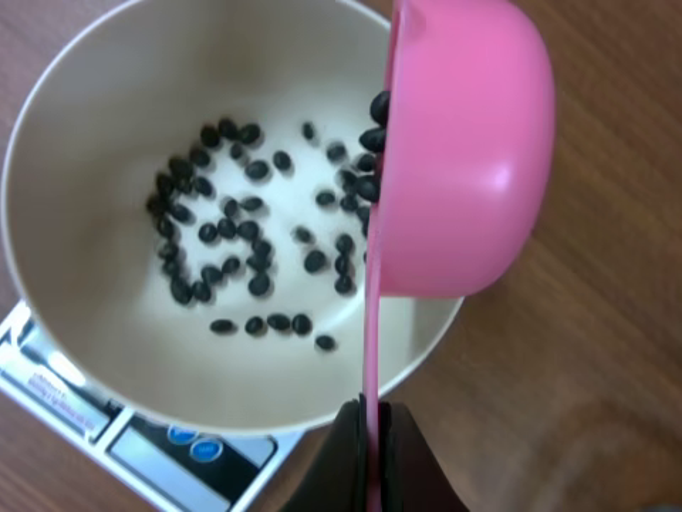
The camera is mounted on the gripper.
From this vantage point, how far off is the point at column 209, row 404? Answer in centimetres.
17.2 cm

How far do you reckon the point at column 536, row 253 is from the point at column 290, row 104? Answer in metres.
0.170 m

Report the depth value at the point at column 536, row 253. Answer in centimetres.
27.6 cm

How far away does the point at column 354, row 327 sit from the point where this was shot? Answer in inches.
8.4 in

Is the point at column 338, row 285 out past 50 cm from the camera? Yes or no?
no

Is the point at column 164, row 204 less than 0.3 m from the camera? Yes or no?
yes

